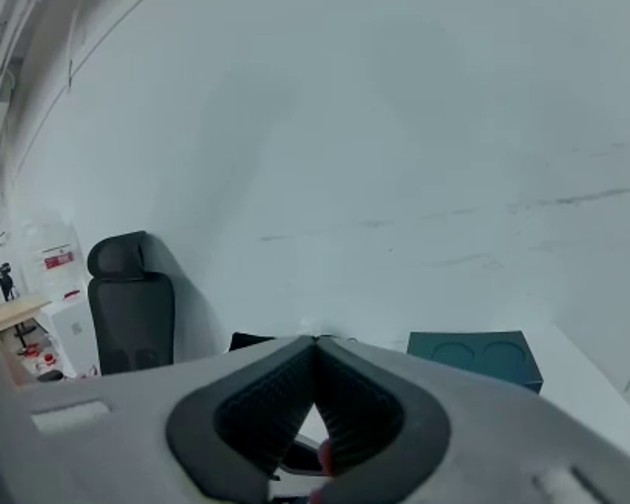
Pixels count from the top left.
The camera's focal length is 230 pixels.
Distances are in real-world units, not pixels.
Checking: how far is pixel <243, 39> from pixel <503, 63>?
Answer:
Looks like 65.5 cm.
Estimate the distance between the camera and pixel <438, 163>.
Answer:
Depth: 43.2 cm.
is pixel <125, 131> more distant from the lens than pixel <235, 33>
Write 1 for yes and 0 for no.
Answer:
1
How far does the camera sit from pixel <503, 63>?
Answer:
Approximately 31.8 cm.
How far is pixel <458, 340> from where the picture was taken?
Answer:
Its depth is about 42.6 cm.
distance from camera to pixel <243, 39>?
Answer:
Looks like 45.9 cm.
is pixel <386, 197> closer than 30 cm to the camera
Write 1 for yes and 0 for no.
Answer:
0
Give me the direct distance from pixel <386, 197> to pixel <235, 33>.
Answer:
It comes to 62.0 cm.
